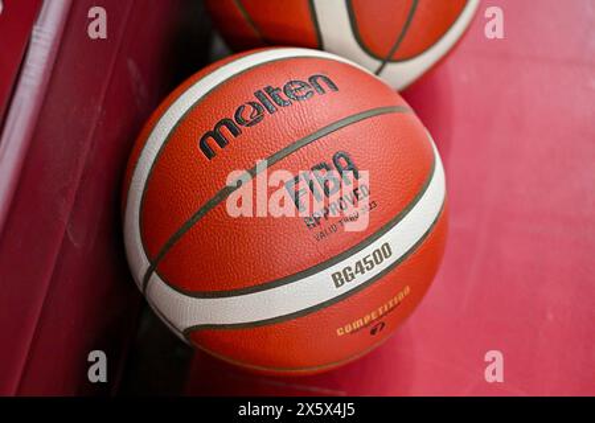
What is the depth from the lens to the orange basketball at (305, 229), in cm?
102.0
